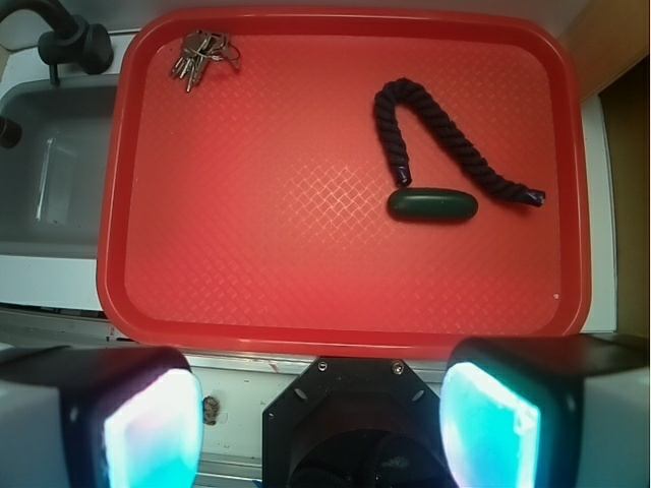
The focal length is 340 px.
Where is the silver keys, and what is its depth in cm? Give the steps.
Position in the image: (199, 56)
Edges: (171, 72), (230, 43)
Size in pixels = sqrt((230 - 171)^2 + (72 - 43)^2) = 66 px
Actual size: about 6.2 cm
Depth = focal length * actual size / size in pixels = 340 * 6.2 / 66 = 31.9 cm
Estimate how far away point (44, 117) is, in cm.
36.0
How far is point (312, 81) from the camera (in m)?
0.304
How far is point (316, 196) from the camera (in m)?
0.295
